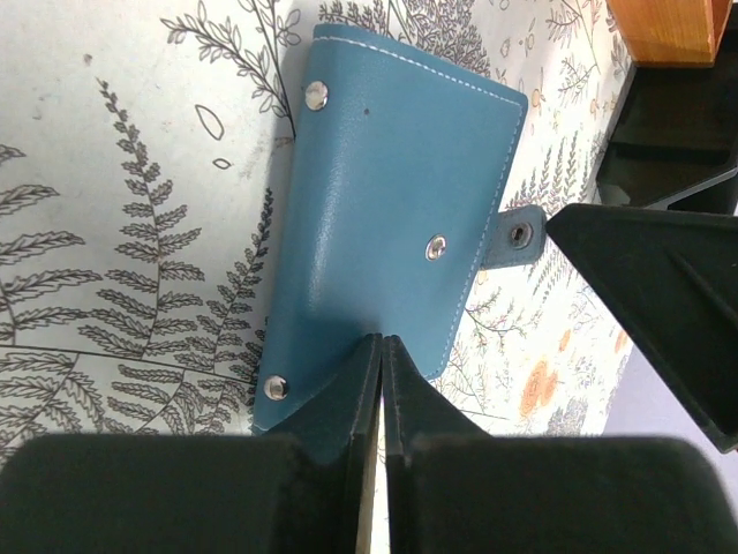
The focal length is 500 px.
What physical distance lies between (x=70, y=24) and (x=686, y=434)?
0.759 meters

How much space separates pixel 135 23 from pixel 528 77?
175 mm

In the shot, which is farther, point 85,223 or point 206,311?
point 206,311

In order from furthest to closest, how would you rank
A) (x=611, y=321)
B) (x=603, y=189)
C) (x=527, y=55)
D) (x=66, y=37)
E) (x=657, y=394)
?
(x=657, y=394), (x=611, y=321), (x=603, y=189), (x=527, y=55), (x=66, y=37)

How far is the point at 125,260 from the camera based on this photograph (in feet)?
0.334

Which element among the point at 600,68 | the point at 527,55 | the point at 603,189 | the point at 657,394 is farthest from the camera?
the point at 657,394

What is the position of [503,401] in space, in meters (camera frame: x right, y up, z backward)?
(0.083, -0.077, -0.302)

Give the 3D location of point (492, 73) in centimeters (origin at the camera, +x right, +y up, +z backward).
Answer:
(4.9, 8.0, -19.4)

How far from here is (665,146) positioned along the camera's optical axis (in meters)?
0.305

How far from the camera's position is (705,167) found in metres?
0.289

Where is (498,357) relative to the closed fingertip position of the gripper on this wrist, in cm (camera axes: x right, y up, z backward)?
(6.9, -2.5, -12.7)

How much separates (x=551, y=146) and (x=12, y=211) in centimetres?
24.0

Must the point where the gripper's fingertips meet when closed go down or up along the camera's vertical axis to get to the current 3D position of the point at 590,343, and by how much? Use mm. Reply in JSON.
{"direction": "down", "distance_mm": 41}

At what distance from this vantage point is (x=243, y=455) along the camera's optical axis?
33 millimetres

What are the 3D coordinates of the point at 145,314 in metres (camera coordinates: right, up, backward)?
(-0.048, -0.008, -0.108)

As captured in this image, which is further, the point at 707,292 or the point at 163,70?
the point at 707,292

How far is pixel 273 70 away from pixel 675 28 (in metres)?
0.272

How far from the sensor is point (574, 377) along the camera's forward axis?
1.426 ft

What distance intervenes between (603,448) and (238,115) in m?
0.104

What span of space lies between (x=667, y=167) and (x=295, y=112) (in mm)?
275

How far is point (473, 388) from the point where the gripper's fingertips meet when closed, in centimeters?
12.8

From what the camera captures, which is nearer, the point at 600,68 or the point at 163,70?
the point at 163,70

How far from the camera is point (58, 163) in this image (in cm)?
8.8

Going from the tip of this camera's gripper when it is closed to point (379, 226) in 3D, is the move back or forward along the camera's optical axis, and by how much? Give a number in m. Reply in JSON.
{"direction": "back", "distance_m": 0.019}

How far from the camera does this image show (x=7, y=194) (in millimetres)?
84

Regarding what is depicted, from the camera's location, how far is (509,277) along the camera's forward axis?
0.259 m

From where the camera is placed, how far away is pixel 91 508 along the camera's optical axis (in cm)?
3.1
